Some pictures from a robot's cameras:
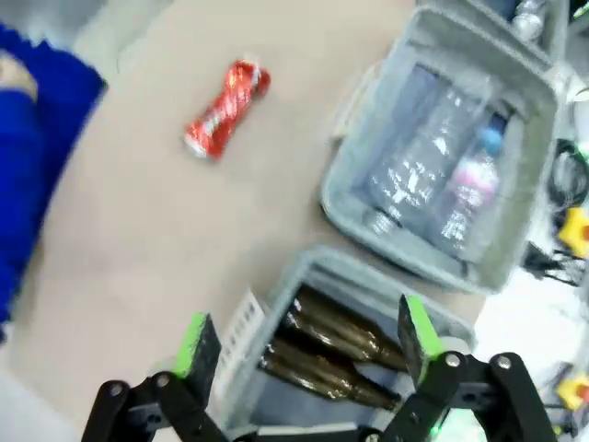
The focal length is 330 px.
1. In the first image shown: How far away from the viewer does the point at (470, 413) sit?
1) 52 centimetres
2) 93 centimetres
1)
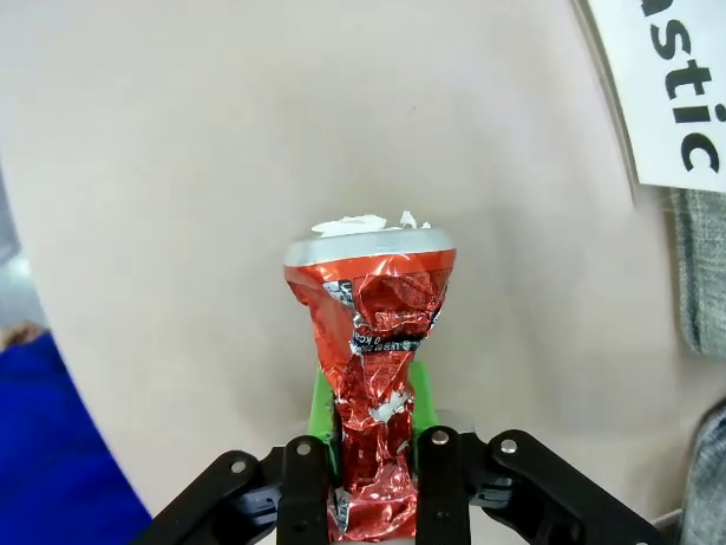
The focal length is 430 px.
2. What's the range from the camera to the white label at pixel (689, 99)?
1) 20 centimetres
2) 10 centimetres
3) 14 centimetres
2)
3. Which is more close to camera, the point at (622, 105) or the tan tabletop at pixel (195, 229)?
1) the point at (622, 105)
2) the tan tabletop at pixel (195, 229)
1)
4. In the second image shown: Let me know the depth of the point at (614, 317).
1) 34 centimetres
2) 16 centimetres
2)
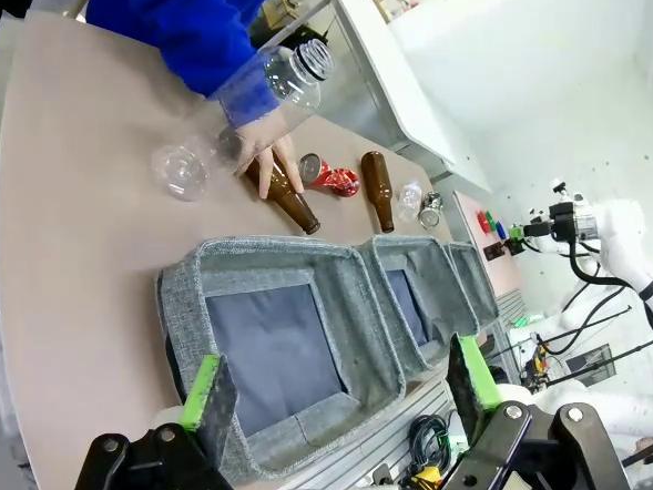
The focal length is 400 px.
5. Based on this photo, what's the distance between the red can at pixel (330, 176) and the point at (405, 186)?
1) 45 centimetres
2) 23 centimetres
1)
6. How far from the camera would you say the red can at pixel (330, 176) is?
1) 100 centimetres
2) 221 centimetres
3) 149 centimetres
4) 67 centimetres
4)
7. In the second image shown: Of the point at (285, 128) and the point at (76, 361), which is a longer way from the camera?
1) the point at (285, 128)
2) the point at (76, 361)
2)
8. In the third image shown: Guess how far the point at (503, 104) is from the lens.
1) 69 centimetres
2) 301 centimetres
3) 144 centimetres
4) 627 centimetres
2)
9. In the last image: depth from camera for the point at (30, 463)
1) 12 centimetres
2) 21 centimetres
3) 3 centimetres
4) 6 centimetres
2)
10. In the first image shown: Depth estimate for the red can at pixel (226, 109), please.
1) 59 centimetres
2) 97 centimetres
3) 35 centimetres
3)
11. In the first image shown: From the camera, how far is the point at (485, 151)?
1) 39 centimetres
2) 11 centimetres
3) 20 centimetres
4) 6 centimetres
1)
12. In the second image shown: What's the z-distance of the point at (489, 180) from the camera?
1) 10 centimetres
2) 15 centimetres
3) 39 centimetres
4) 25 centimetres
2)
